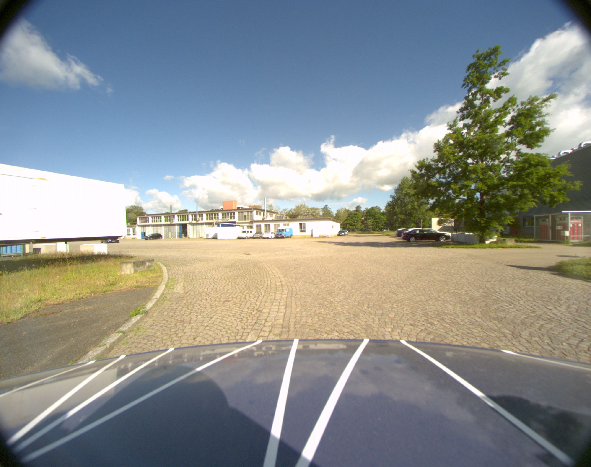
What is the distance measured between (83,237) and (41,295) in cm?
440

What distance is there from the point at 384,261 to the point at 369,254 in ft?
10.2

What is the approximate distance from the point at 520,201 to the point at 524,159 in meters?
2.92

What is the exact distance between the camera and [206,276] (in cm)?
801

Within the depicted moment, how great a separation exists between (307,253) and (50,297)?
37.3 ft

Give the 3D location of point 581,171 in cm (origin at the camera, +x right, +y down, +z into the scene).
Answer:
(2748, -618, 2003)

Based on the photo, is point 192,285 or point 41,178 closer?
point 192,285

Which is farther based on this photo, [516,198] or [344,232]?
[344,232]

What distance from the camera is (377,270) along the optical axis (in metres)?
8.05

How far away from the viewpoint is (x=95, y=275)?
25.0ft

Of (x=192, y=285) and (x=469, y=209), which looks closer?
(x=192, y=285)

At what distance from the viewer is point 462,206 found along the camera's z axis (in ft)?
49.6

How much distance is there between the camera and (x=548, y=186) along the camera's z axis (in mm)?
11944

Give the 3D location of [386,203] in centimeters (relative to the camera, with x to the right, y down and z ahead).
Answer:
(1869, -681, 4311)

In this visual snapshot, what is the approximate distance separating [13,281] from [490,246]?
22.6 metres

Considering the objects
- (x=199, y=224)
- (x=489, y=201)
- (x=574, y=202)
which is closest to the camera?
(x=489, y=201)

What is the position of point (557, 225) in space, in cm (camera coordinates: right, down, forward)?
(1924, -79, 1531)

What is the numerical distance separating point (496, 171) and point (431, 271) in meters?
13.0

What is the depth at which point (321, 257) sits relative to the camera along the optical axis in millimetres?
12195

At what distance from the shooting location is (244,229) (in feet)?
150

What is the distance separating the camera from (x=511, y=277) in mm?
6245

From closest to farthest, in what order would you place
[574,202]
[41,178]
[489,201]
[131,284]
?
[131,284], [41,178], [489,201], [574,202]

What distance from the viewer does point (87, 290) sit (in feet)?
18.3
